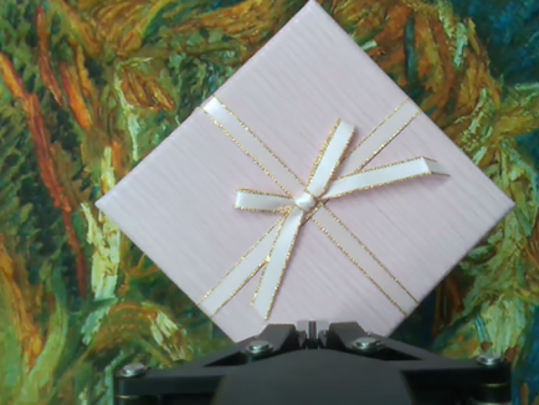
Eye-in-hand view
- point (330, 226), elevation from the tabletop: 7.3cm.
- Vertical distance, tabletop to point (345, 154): 7.3cm.
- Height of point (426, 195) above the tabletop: 7.4cm.
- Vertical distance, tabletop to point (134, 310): 0.0cm.
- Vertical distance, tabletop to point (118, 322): 0.0cm.
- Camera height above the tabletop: 35.6cm.
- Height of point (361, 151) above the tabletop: 7.3cm.
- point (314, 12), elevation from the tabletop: 7.0cm.
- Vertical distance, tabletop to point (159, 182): 7.1cm.
